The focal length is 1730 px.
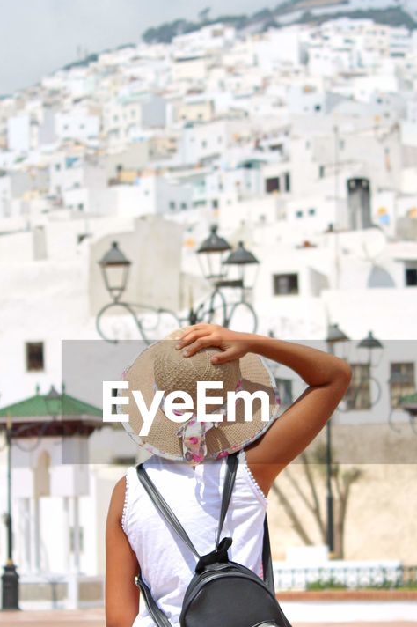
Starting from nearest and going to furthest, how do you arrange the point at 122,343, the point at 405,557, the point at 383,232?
1. the point at 405,557
2. the point at 122,343
3. the point at 383,232

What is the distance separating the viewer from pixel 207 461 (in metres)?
4.28

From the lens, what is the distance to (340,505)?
143ft

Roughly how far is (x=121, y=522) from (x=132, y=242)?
52548 millimetres

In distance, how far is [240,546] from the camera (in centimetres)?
420

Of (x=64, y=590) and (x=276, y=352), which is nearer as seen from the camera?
(x=276, y=352)

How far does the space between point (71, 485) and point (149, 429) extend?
3141 centimetres

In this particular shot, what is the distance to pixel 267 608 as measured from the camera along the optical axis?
13.0 ft

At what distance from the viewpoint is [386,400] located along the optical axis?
48.7 m

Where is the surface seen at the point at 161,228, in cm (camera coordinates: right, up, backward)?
(-158, 284, -5814)

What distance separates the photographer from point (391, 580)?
103 ft

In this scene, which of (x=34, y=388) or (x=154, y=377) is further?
(x=34, y=388)

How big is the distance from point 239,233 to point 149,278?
16545 mm

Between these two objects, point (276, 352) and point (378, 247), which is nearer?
point (276, 352)

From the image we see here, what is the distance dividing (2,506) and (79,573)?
10805mm

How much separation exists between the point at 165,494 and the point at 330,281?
51973mm

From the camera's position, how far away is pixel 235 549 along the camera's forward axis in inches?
165

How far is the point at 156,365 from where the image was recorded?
169 inches

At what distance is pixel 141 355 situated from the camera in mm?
4353

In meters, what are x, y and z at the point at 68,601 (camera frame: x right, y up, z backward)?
(-2.71, -5.55, -33.24)

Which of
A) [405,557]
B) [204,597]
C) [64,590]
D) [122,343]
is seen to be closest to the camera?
[204,597]

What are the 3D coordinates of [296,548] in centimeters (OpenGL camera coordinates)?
(177, -473, -3485)

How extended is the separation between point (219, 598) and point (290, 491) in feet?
135
